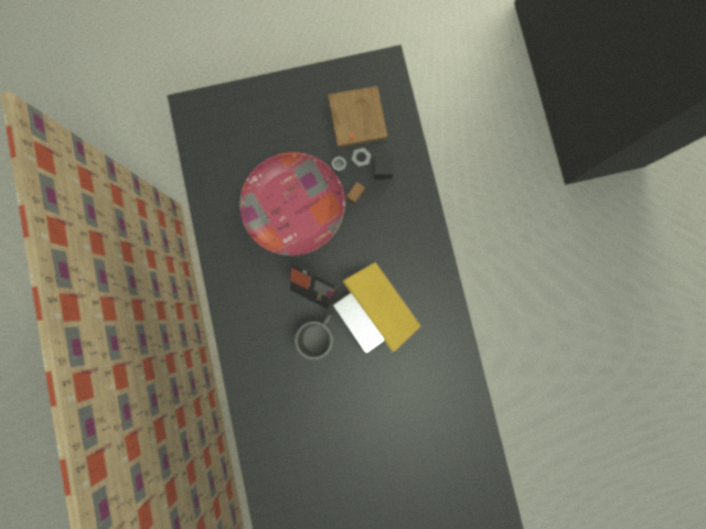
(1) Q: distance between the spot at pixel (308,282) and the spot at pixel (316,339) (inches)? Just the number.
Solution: 6.0
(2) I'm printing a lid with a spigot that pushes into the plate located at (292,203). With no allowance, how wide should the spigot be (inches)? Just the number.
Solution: 8.9
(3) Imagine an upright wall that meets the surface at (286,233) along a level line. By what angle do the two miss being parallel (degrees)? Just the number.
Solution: 90
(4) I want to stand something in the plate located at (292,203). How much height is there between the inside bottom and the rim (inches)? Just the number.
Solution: 0.9
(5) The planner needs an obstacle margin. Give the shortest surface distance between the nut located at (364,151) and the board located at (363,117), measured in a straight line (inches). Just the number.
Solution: 0.7
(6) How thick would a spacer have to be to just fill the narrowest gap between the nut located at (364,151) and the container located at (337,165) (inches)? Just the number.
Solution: 0.7
